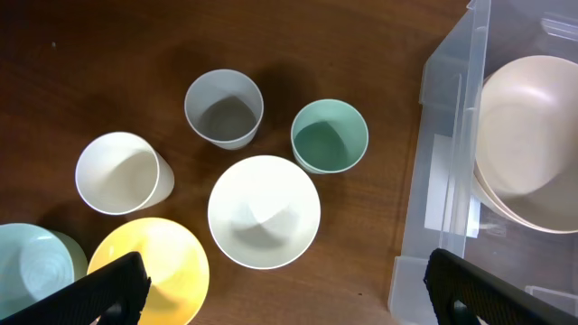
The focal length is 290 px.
Query: Would the gripper, opening to 0.056 metres, be too small for the white bowl seen at (264, 209)?
Result: Yes.
Query: Going by the photo, to move the white cup seen at (118, 171) to where the white bowl seen at (264, 209) is, would you go right or left?
Result: Right.
Query: Relative to the green cup seen at (330, 135), tell me if the beige bowl seen at (528, 145) is right or left in the image.
Result: Right.
Query: If the white cup seen at (118, 171) were picked up and set down at the grey cup seen at (224, 108), which way would it have moved across the image: left or right?
Result: Right.
Query: Toward the beige bowl seen at (528, 145), does the white bowl seen at (264, 209) need to move up or down in the image?
Result: Up.
